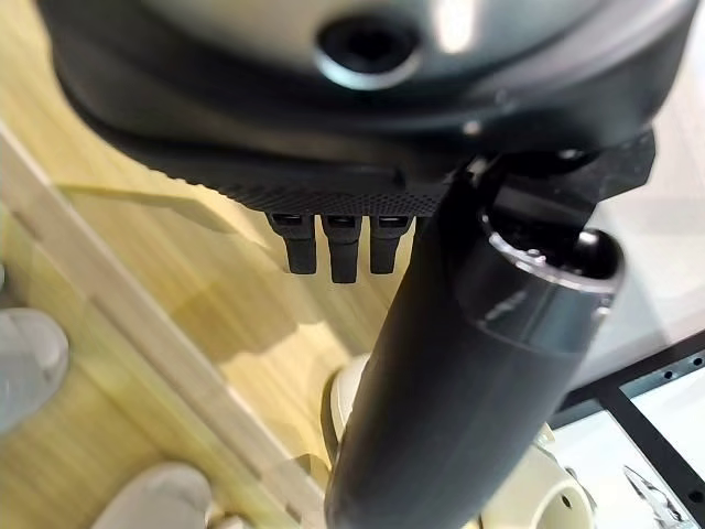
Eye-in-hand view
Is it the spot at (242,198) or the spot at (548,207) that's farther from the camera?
spot at (242,198)
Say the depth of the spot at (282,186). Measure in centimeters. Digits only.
6.5
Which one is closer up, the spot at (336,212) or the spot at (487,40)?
spot at (487,40)
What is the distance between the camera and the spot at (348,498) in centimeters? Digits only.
8.5
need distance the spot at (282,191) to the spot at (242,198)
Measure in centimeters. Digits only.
1.2
